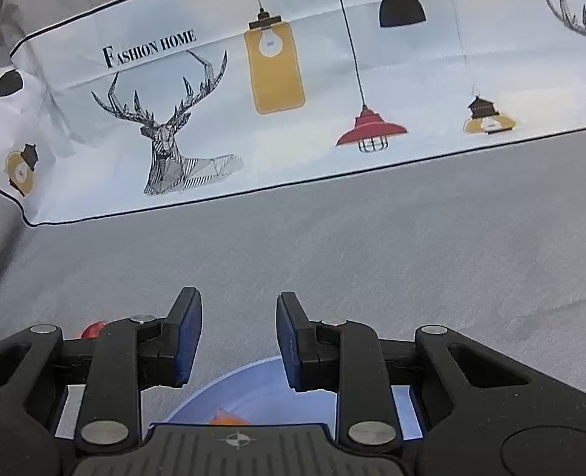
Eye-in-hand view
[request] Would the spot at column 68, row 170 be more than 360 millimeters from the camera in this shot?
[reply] Yes
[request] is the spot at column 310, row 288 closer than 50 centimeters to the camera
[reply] Yes
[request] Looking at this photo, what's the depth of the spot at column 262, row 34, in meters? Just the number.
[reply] 0.522
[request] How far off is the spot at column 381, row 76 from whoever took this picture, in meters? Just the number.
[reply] 0.518
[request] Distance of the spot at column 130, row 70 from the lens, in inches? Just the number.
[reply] 21.6
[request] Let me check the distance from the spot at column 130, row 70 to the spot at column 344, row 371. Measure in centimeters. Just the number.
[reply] 57.5
